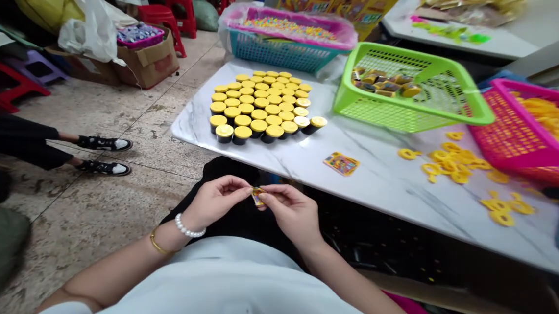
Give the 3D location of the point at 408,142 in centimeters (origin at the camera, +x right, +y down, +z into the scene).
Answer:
(28.0, -4.6, 48.4)

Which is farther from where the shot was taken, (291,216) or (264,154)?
(264,154)

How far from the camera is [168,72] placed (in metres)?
1.142

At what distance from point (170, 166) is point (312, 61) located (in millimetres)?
955

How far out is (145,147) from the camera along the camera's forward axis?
0.820 m

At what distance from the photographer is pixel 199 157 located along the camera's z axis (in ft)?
3.068

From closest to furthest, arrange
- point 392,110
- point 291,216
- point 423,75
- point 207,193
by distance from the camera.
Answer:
point 207,193
point 291,216
point 392,110
point 423,75

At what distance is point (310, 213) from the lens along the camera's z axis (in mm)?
266

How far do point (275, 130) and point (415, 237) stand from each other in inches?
27.17

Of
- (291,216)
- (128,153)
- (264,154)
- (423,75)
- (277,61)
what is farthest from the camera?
(128,153)

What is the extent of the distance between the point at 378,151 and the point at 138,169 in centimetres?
112.7

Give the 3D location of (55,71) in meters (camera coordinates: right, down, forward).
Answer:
(-1.668, -0.892, 0.636)

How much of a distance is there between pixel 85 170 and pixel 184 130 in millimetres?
905

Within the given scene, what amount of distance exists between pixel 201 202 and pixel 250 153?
145 millimetres

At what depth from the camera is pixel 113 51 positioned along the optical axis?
1.970 feet

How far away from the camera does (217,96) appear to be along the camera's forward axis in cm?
28.2

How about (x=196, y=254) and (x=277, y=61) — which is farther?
(x=277, y=61)

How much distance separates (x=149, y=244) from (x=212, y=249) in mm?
121

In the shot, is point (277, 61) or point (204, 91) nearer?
point (204, 91)

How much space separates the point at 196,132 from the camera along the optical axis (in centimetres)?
27.0

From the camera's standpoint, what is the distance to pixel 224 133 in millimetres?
246

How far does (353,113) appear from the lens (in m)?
0.435

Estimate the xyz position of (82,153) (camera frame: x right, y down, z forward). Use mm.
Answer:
(-1247, -24, 628)
